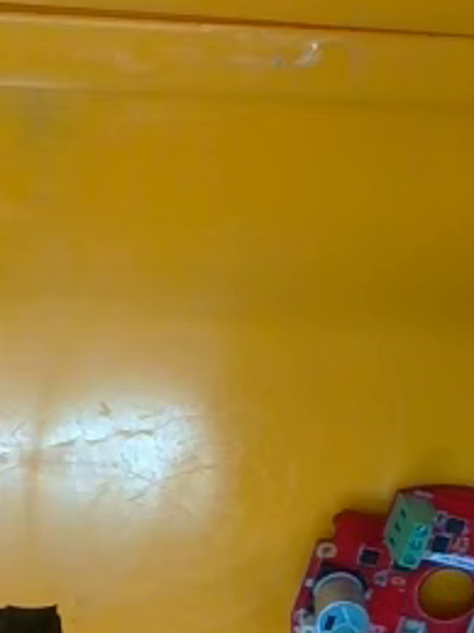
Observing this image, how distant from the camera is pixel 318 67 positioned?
0.177 m

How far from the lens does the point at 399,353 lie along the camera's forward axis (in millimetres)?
281

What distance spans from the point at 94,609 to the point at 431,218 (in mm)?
175

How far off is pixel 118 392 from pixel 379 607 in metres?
0.109

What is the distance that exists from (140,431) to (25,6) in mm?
153

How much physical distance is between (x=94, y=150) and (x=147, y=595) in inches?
6.09

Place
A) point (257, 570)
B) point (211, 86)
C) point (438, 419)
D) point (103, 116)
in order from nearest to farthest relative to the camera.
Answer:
point (211, 86) < point (103, 116) < point (438, 419) < point (257, 570)

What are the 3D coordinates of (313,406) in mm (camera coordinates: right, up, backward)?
(23, -26, -291)

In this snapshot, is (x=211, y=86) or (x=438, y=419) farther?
(x=438, y=419)

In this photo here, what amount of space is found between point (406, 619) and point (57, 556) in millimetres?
114

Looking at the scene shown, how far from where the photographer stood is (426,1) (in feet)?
0.561

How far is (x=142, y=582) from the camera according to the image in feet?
1.077

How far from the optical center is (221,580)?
32.6 centimetres

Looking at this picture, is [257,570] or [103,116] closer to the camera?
[103,116]

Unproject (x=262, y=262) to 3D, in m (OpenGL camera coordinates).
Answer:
(0.007, 0.015, -0.268)

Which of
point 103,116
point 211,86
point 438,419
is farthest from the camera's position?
point 438,419

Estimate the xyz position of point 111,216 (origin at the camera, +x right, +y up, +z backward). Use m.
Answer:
(-0.034, 0.028, -0.263)

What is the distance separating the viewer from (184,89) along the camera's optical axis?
181 millimetres

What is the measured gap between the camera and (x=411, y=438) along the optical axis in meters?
0.296

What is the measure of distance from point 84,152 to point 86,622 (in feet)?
0.547

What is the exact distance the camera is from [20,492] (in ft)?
1.026

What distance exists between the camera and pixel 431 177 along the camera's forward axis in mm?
253
